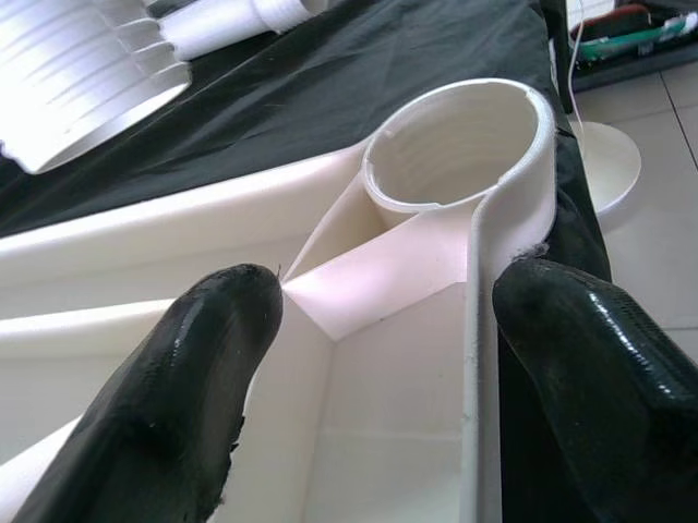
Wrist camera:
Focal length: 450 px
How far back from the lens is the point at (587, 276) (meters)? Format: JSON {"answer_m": 0.081}
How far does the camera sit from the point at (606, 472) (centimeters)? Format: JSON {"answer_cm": 6.6}
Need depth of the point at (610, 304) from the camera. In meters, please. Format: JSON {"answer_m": 0.070}
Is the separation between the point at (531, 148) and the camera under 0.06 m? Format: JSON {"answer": false}
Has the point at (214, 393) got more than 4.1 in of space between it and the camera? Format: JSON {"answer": false}
